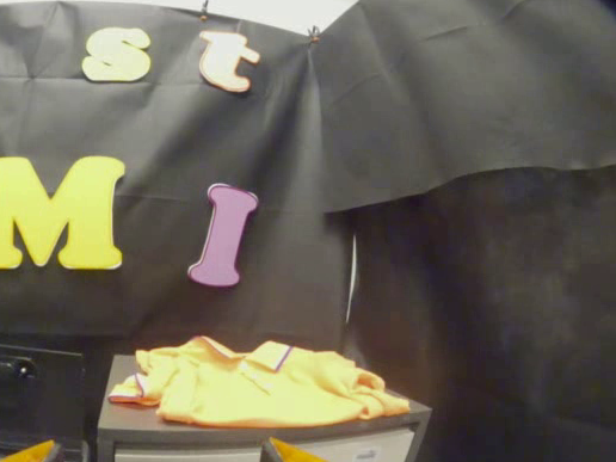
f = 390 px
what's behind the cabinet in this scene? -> there's a black sheet hung up like a backdrop, with colourful letters on it.
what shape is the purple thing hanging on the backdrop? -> like a capital letter i
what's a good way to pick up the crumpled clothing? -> pinch a raised fold and lift
Tell me which of the spot at column 338, row 447 and the spot at column 0, row 161 is more distant from the lens. -> the spot at column 0, row 161
closest to cam between the spot at column 159, row 297 and the crumpled yellow shirt @ column 258, row 382? -> the crumpled yellow shirt @ column 258, row 382
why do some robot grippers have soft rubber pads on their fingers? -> the rubber adds grip and helps avoid damaging whatever is being held.
What depth does the camera see the spot at column 461, row 116 at? -> 74.9 centimetres
